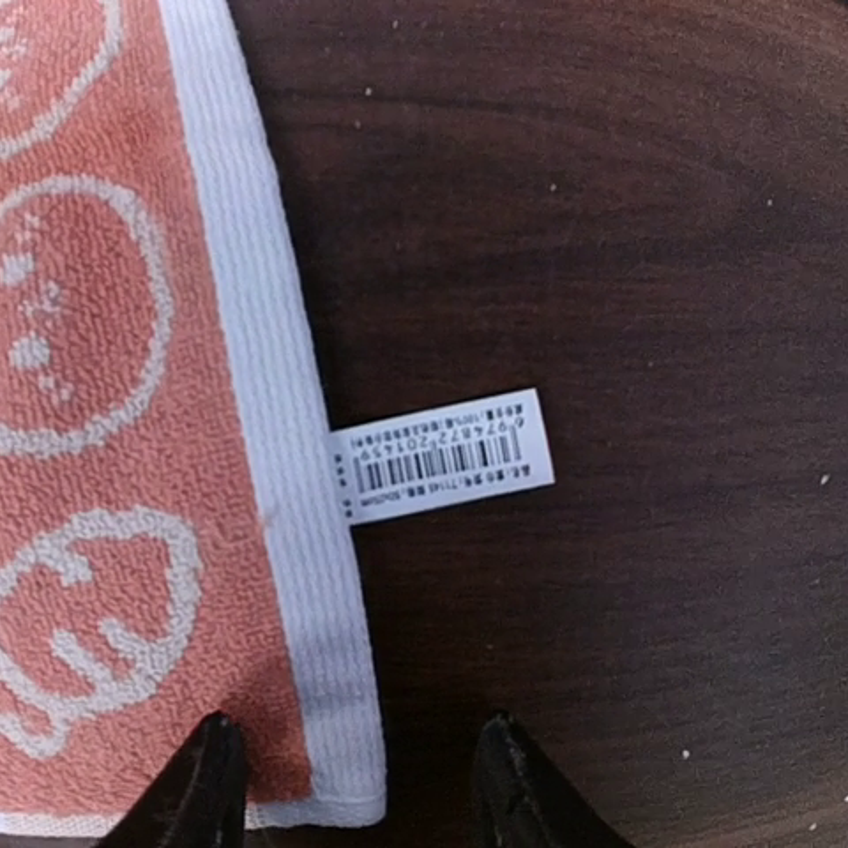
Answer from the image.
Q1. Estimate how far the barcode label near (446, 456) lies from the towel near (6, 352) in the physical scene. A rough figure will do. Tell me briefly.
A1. roughly 8 cm

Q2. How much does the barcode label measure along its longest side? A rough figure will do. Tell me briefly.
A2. I'd put the barcode label at 3 cm.

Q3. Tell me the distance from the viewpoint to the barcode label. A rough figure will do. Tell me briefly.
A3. Its depth is about 9 cm.

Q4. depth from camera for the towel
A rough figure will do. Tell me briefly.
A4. 9 cm, roughly.

